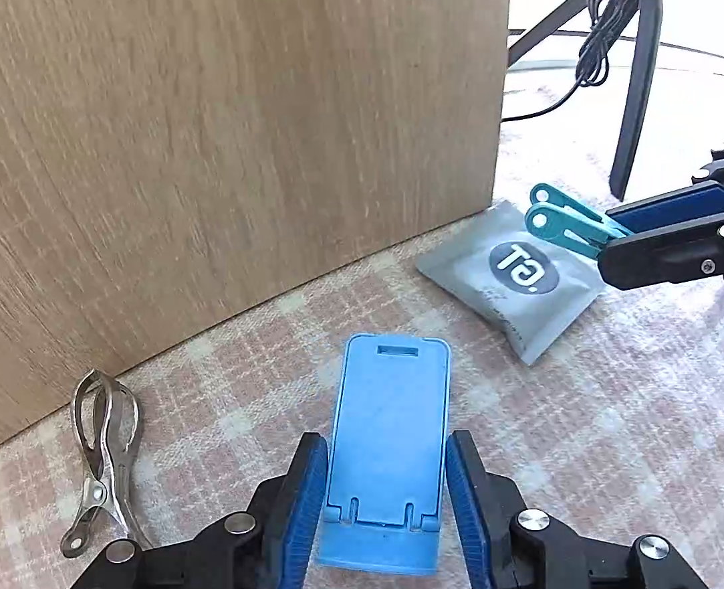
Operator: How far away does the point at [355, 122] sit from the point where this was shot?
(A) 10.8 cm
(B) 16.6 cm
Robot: B
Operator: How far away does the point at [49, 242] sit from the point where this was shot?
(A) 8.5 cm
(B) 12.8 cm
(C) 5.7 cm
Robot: B
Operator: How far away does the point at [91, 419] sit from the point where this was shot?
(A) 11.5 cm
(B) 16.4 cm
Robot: B
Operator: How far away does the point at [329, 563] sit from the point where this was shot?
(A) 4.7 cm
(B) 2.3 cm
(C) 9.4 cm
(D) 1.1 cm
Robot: C
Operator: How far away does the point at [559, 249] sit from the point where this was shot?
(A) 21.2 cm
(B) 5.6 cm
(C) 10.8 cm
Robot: A
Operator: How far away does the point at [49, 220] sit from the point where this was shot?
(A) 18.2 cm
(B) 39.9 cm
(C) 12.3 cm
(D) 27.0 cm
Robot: C
